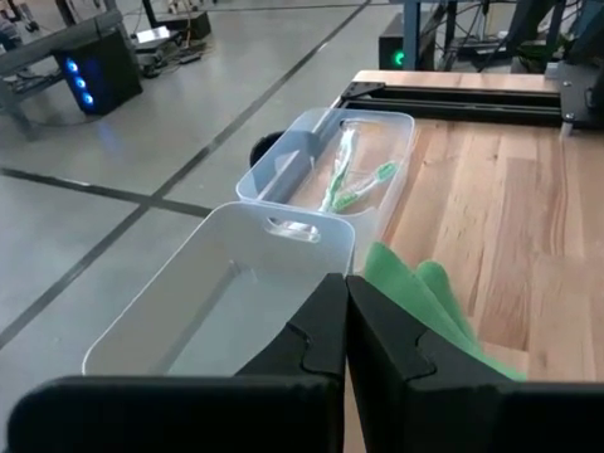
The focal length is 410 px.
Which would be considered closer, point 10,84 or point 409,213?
point 409,213

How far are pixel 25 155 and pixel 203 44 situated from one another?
2.308 meters

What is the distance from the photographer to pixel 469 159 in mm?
526

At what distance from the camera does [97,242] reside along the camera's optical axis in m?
1.971

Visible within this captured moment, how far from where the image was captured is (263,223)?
383mm

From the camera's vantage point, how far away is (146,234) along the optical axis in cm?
196.3

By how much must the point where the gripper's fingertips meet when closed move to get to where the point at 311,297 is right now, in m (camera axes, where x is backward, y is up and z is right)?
(0.018, 0.004, -0.009)

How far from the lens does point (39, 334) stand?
1.558 metres

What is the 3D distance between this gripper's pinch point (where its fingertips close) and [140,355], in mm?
255

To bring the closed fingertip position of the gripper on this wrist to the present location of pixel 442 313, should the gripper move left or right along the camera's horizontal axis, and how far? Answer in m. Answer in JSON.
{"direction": "right", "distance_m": 0.105}

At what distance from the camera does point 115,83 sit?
332.5cm

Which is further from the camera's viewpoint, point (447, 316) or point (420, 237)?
point (420, 237)

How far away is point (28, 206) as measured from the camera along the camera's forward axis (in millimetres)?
2317

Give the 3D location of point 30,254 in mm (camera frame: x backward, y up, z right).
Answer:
(-1963, -137, -1306)

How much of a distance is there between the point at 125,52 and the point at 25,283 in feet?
7.556

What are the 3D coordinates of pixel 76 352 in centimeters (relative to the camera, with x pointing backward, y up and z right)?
(-146.7, -45.7, -81.5)

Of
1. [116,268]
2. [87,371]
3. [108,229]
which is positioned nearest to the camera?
[87,371]

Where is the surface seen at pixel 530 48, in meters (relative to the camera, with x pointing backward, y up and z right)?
(-2.396, 1.061, 1.363)

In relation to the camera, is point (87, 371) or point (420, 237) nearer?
point (87, 371)

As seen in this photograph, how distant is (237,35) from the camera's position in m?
4.508

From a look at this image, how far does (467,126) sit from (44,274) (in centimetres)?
190.4

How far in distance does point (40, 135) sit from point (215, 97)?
134.9cm

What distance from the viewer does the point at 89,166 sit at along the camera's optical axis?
261.0 centimetres

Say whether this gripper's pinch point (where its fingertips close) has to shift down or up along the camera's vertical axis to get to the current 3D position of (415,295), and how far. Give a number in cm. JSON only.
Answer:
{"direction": "down", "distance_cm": 3.8}

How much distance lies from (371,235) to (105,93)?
3.473 m

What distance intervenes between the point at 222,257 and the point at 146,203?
194.9cm

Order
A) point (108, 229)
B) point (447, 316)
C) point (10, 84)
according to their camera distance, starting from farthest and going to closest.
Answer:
point (10, 84)
point (108, 229)
point (447, 316)
